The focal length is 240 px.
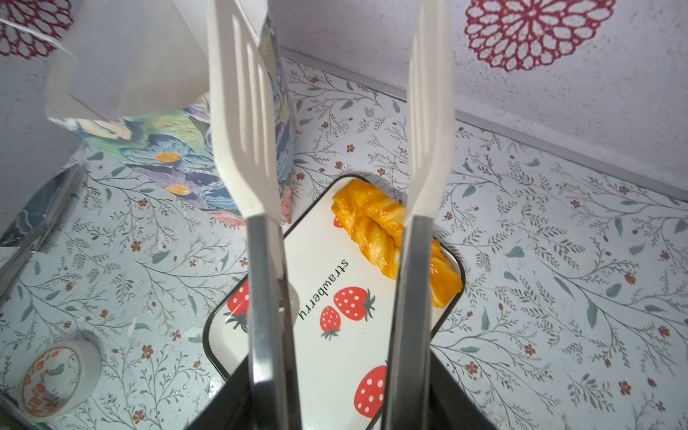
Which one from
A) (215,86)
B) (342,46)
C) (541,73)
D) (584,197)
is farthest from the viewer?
(342,46)

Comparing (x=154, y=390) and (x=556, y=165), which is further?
(x=556, y=165)

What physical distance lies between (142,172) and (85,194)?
0.347m

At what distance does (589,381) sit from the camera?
1.124ft

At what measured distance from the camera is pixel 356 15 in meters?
0.449

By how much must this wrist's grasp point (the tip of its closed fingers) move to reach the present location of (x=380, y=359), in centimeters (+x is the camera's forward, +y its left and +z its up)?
(26.1, -5.7, -15.4)

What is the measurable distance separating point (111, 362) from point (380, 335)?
1.360 ft

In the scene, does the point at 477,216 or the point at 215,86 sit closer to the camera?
the point at 215,86

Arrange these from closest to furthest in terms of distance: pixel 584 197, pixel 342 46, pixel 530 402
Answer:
pixel 530 402
pixel 584 197
pixel 342 46

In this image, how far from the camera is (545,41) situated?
35.6 centimetres

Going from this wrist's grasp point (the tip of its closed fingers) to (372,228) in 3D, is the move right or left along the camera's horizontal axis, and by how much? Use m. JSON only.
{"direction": "right", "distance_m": 0.049}

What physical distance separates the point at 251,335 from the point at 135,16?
1.120ft

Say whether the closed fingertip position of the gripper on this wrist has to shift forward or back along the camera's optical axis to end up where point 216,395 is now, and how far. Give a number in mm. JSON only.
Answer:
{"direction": "back", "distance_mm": 36}

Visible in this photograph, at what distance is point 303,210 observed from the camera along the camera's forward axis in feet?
1.414

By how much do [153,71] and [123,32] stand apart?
0.126 feet

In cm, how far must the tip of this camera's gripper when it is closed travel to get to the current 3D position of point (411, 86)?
9.3

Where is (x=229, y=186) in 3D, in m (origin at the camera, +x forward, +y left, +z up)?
(0.071, 0.033, 0.007)

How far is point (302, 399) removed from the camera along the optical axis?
13.54 inches

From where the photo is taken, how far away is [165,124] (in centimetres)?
18.4

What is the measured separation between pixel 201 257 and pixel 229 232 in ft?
0.191

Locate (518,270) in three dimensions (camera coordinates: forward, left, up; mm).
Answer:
(390, -288, -91)

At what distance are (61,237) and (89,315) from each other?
0.152m

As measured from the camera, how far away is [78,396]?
0.342 metres

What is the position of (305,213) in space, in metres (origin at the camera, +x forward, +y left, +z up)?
(0.412, 0.061, -0.004)

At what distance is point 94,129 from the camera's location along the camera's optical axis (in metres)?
0.179

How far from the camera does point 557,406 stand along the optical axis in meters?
0.335
